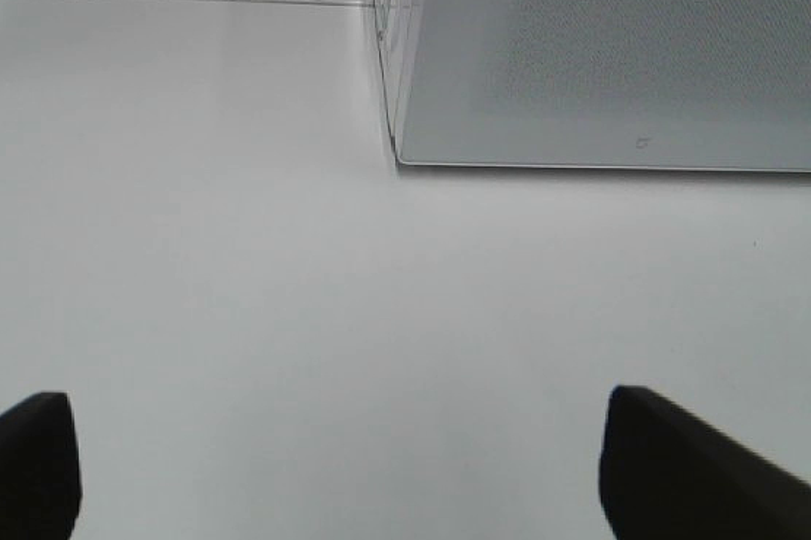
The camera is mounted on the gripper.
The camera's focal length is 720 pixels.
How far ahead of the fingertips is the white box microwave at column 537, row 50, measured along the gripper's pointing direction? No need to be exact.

0.36 meters

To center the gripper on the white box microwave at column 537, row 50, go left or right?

Right

